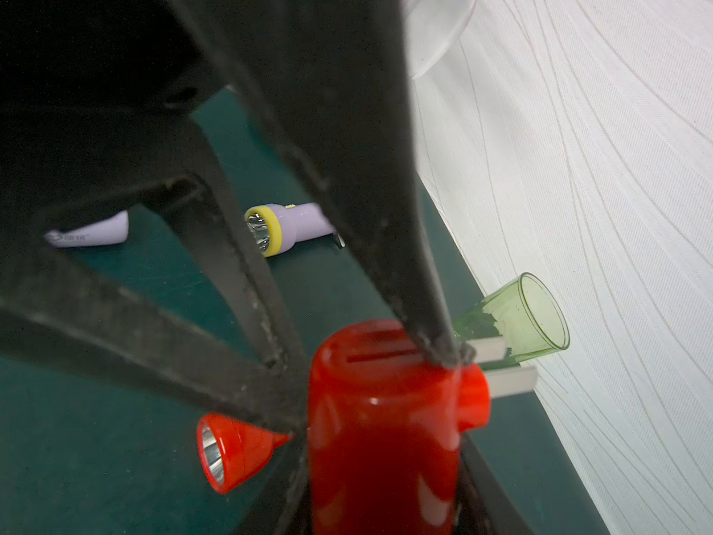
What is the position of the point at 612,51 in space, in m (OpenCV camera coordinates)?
(0.340, -0.267, 0.375)

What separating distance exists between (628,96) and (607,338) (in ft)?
1.033

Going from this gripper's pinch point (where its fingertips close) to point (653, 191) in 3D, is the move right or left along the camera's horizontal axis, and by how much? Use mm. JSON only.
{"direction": "right", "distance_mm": 384}

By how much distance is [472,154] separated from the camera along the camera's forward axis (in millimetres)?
525

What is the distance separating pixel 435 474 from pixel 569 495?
568 mm

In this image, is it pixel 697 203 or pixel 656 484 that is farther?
pixel 656 484

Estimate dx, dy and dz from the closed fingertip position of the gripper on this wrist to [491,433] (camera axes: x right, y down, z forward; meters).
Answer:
(0.180, 0.163, 0.309)

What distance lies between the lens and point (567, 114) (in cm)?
41.9

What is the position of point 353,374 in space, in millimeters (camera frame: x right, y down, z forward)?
(0, 21, 65)

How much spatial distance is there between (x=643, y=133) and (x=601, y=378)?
32.9cm

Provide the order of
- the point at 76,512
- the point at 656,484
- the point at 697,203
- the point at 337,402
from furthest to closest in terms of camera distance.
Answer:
the point at 656,484
the point at 697,203
the point at 76,512
the point at 337,402

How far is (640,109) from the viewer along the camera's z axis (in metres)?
0.365

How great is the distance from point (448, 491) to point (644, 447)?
0.552 m

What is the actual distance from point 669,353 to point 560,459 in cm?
22.1

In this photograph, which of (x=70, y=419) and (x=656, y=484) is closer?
(x=70, y=419)

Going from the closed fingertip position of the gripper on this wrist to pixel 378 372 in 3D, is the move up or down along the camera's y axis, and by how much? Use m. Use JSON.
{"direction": "up", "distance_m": 0.028}

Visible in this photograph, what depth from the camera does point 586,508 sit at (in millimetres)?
456

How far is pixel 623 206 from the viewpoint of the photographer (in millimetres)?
394

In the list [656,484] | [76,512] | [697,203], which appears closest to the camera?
[76,512]

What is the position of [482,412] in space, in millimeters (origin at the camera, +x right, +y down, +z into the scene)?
(32, 34, 74)

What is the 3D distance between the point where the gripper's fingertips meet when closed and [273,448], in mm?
155

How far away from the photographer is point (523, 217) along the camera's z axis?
481 millimetres

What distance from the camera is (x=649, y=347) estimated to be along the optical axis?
1.298ft

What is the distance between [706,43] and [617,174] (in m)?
0.149

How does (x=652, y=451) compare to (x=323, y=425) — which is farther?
(x=652, y=451)

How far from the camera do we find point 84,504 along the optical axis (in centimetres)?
17.8

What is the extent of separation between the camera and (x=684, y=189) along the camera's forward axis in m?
0.350
